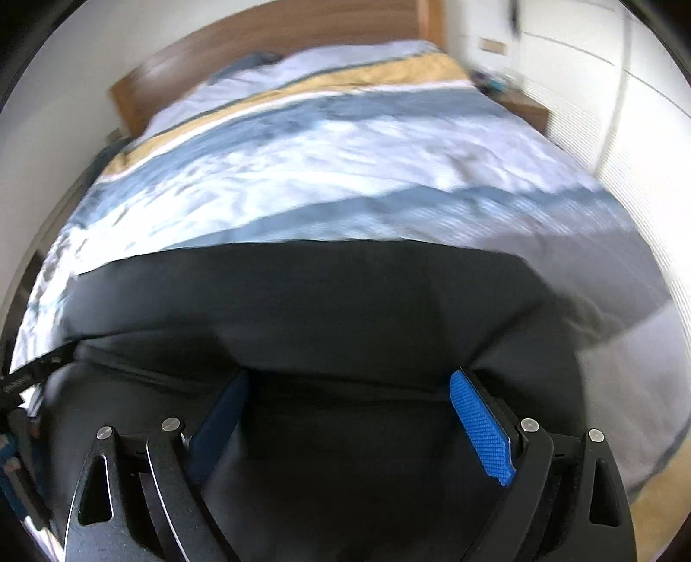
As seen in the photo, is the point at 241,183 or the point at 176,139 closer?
the point at 241,183

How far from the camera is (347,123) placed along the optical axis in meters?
0.488

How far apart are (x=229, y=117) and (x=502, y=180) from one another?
0.904 m

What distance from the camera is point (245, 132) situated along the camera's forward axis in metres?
0.585

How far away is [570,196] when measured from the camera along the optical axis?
0.290 metres

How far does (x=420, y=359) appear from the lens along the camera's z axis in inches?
4.57

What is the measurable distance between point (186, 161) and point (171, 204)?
22.8 centimetres

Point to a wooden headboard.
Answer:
(263, 32)

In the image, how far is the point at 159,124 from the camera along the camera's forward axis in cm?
81.8

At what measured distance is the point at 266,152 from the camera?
485 mm

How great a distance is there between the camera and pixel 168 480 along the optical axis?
0.128 ft

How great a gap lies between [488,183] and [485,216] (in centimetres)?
8.8

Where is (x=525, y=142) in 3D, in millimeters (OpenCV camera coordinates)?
(359, -315, 397)

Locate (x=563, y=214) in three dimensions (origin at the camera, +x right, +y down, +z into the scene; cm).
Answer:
(29.3, -11.0, 27.1)

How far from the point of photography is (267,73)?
78.3 centimetres

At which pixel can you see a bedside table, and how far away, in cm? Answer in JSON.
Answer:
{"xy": [523, 108], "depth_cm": 84.3}

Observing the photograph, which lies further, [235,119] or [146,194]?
[235,119]

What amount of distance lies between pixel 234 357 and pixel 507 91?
162.4 cm

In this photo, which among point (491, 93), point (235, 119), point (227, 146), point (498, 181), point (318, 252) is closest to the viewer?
point (318, 252)
